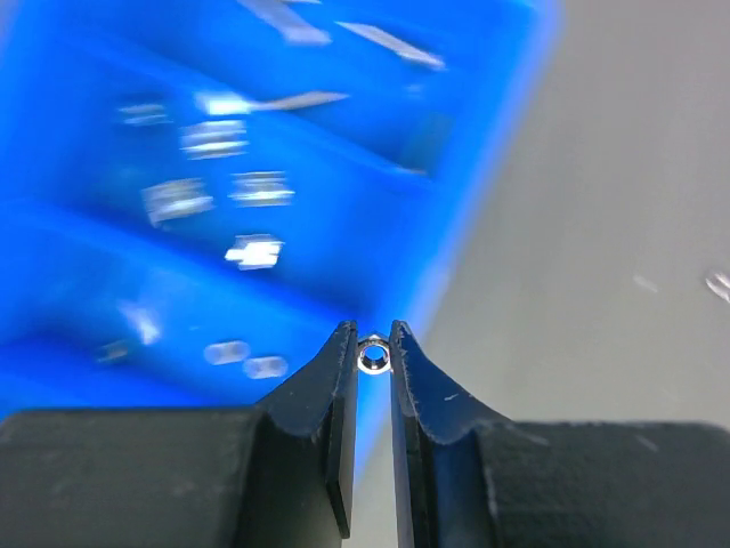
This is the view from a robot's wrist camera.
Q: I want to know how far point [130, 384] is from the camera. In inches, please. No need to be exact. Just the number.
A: 10
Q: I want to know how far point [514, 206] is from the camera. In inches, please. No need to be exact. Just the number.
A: 11
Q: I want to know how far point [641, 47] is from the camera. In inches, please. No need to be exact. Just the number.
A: 11
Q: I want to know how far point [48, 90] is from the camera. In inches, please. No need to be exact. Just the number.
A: 7
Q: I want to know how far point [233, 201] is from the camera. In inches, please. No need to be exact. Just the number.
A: 10
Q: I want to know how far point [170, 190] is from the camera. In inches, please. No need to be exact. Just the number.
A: 10
